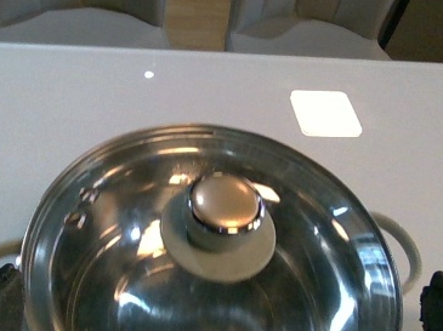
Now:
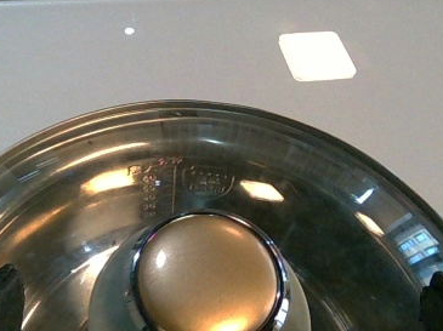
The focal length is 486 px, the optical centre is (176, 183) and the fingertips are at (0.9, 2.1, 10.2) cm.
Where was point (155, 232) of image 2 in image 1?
[197, 180]
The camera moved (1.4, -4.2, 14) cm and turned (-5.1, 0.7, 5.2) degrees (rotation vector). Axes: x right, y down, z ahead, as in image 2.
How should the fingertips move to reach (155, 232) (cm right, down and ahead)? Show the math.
Match in image 1: (197, 180)
Lens distortion: small
Corrected for the turn = (197, 180) rotated by (5.1, -0.7, -5.2) degrees = (189, 135)
Shift in y = 135 - 232 = -97 px
Pixels from centre = 135 - 183 = -48 px
Depth = (focal length * move down - pixels from centre * move ahead) / shift = (486 * (-4.2) - (-48) * 14) / (-97) = (-2041.2 - (-672)) / (-97) = -1369.2 / (-97) = 14.1 cm
Right of the camera = (x - centre x) * depth / focal length = (155 - 176) * 14.1 / 486 = -0.6 cm
Down from the camera = (y - centre y) * depth / focal length = (232 - 183) * 14.1 / 486 = 1.4 cm
Offset = (right, down, depth) - fingertips = (-0.6, 1.4, 14.1) - (0.9, 2.1, 10.2) = (-1.5, -0.7, 3.9) cm
Is that point where the fingertips would close? no
